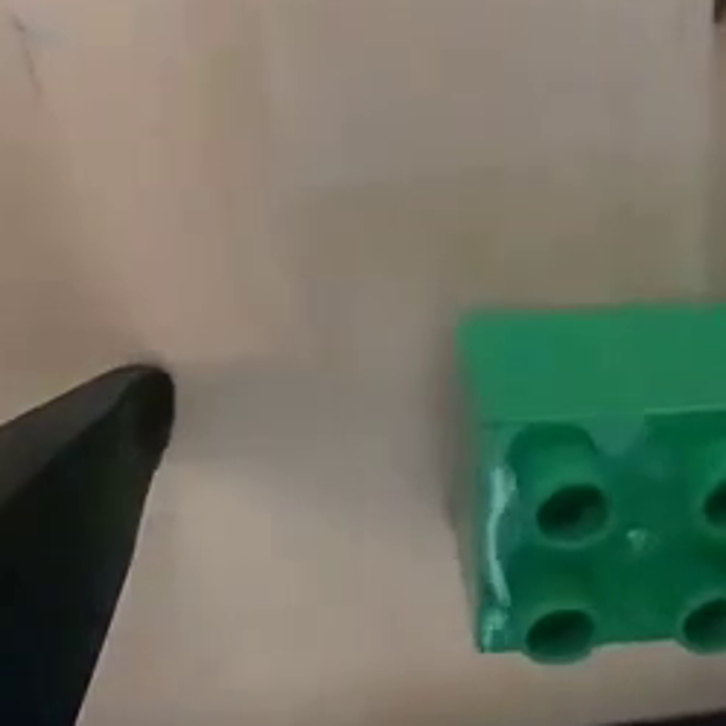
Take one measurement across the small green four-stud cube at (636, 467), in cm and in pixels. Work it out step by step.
Actual size ≈ 3.6 cm
Endpoints: (631, 304), (643, 642)
Apparent size = √((643 - 631)² + (642 - 304)²) = 338 px
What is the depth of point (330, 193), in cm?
10.3
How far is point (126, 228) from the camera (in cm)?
10.4
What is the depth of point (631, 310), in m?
0.109
